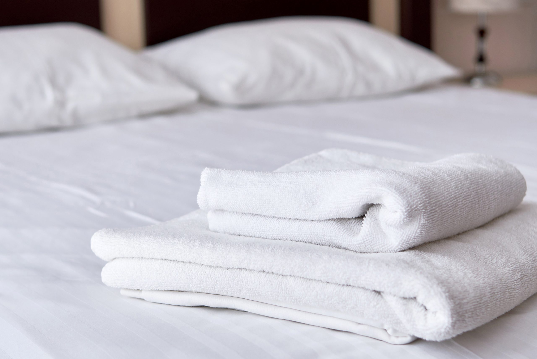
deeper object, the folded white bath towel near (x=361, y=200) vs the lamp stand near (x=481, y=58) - The lamp stand.
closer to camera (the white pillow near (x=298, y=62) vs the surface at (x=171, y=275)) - The surface at (x=171, y=275).
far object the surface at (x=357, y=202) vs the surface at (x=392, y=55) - The surface at (x=392, y=55).
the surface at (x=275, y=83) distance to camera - 1.73 m.
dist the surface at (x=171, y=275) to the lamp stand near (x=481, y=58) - 1.77 m.
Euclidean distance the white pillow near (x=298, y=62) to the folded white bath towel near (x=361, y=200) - 0.98 m.
